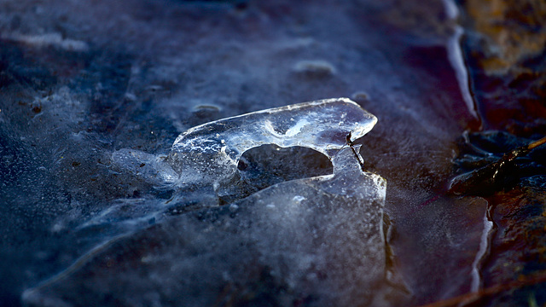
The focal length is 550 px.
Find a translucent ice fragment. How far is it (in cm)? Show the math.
Position in the image: (266, 129)
Edge pixels: (167, 159), (372, 115)
Apparent size = √((372 − 167)² + (159 − 115)²) = 210 px
Actual size ≈ 9.5 cm
Distance = focal length × actual size ÷ apparent size = 550 × 9.5 ÷ 210 = 24.9 cm
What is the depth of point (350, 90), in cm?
31.0
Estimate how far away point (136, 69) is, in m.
0.307
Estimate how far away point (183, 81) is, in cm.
30.4
